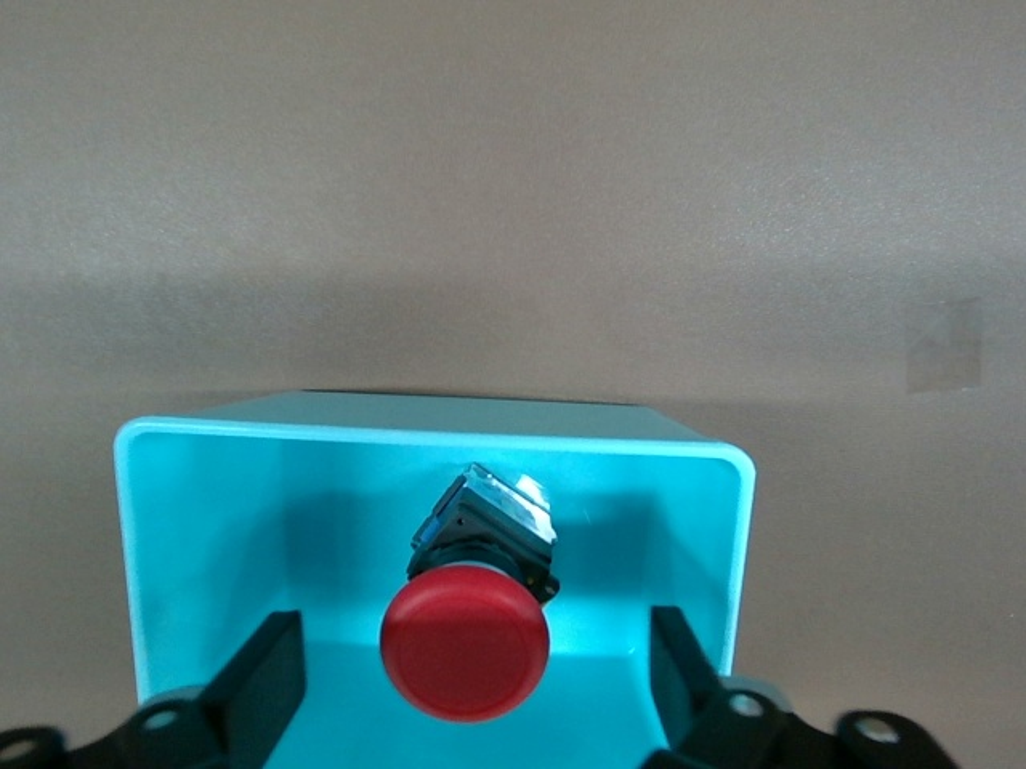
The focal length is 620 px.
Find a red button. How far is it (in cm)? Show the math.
Position in the image: (465, 632)
Endpoints: (390, 606), (538, 680)
Size in the image = √((538 - 390)² + (680 - 606)²) = 165 px
Physical size ≈ 3.6 cm
Distance = focal length × physical size / size in the image = 620 × 3.6 / 165 = 13.5 cm
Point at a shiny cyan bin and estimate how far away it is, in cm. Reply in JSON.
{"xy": [286, 500], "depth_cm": 21.1}
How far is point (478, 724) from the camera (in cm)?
19.2
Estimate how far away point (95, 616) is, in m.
0.226
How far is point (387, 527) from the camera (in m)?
0.215
